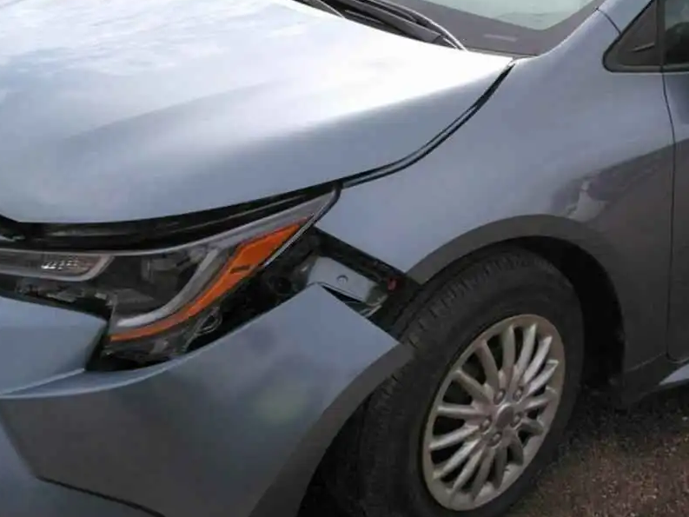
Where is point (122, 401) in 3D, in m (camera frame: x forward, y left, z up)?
(2.33, 0.40, -0.26)

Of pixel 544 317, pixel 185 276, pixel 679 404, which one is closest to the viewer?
pixel 185 276

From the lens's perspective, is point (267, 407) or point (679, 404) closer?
point (267, 407)

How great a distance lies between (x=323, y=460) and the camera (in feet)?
8.60

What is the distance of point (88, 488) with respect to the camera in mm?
2373

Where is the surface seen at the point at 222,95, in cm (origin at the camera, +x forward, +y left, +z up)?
(263, 25, 35)

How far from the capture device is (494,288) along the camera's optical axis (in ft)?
8.66

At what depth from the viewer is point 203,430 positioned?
236 centimetres

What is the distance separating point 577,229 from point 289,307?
0.72 meters

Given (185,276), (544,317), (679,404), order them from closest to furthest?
(185,276) → (544,317) → (679,404)

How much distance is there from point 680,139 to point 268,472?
126 cm

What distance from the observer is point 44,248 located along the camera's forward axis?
239 cm

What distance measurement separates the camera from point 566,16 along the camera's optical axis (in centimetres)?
288

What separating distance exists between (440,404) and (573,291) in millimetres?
442

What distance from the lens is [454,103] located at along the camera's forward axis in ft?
8.60

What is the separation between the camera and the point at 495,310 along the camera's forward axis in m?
2.66

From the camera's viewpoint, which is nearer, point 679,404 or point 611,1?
point 611,1

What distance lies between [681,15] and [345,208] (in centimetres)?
108

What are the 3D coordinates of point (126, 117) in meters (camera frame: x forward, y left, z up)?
(2.57, 0.44, 0.29)

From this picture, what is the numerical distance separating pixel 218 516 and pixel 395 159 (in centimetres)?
78

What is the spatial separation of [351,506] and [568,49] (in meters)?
1.15

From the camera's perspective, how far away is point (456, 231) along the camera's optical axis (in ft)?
8.29
